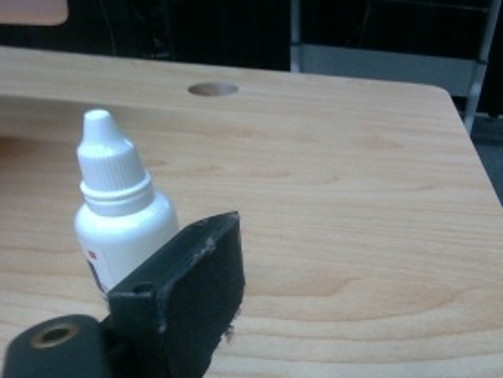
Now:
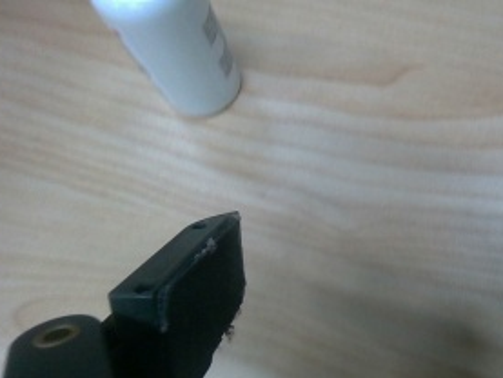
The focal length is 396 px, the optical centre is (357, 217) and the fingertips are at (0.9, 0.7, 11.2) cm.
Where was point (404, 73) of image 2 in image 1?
[344, 285]
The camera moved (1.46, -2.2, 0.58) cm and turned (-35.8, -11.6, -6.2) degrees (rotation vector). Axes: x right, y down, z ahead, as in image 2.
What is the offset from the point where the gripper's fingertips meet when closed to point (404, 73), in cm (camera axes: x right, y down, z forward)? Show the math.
Same point in image 1: (344, 285)
Lens distortion: small
With the camera's turn undone = (344, 285) rotated by (35.8, 11.6, 6.2) degrees = (437, 25)
Disparity in y = 25 − 73 = -48 px
Pixels from centre = 25 − 217 = -192 px
Depth = (focal length × move down − pixels from centre × move ahead) ÷ disparity = (396 × (-2.2) − (-192) × 0.58) ÷ (-48) = (-871.2 − (-111.36)) ÷ (-48) = -759.84 ÷ (-48) = 15.8 cm
Right of the camera = (x − centre x) × depth ÷ focal length = (404 − 357) × 15.8 ÷ 396 = 1.9 cm
Down from the camera = (y − centre y) × depth ÷ focal length = (73 − 217) × 15.8 ÷ 396 = -5.7 cm
Offset = (right, down, depth) − fingertips = (1.9, -5.7, 15.8) − (0.9, 0.7, 11.2) = (1.0, -6.4, 4.6) cm
If I closed now, would that point be between the fingertips? no
